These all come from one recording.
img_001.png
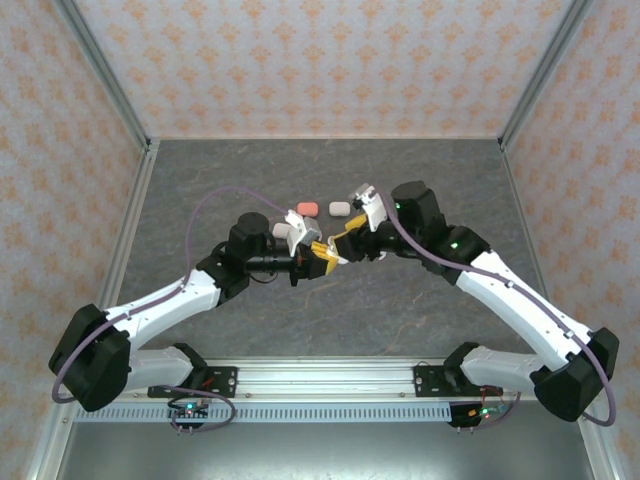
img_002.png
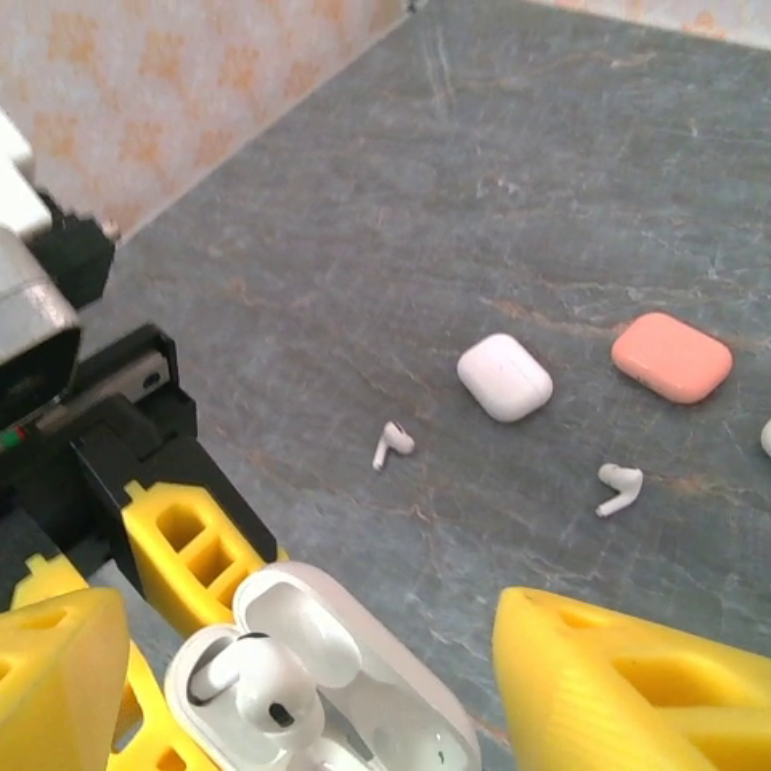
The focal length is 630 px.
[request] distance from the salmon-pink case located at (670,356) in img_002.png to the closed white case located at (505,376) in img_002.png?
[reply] 9.4 cm.
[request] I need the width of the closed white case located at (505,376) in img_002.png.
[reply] 5.9 cm.
